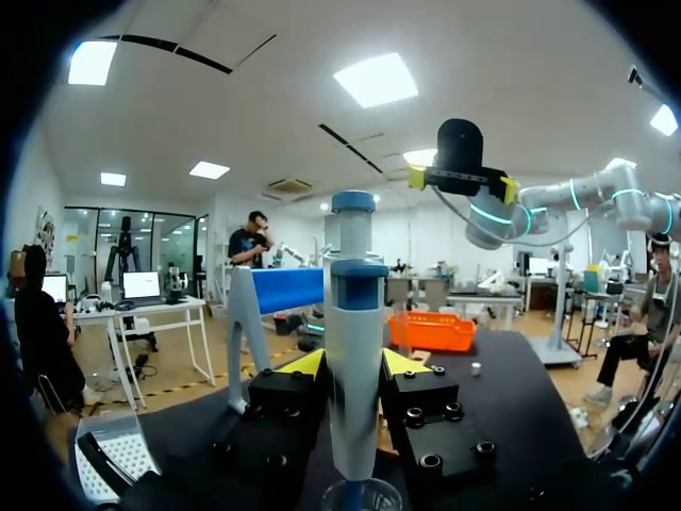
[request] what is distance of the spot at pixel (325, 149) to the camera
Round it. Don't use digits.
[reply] two hundred eighty-five centimetres
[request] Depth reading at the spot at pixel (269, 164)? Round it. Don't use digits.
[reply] three hundred eighteen centimetres
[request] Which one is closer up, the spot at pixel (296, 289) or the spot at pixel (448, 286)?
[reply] the spot at pixel (296, 289)
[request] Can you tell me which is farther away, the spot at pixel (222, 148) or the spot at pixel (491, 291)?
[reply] the spot at pixel (222, 148)
